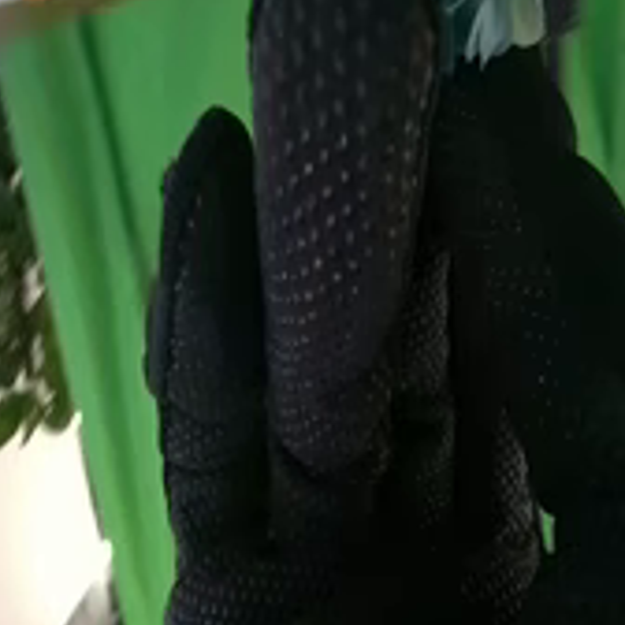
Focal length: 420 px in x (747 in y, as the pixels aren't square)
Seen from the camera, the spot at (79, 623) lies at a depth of 10.8 feet.
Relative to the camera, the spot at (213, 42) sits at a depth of 3.8 feet.
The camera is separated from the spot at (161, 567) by 4.6 feet.
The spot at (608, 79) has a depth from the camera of 3.3 feet.
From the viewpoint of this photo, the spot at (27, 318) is 9.0 feet away.
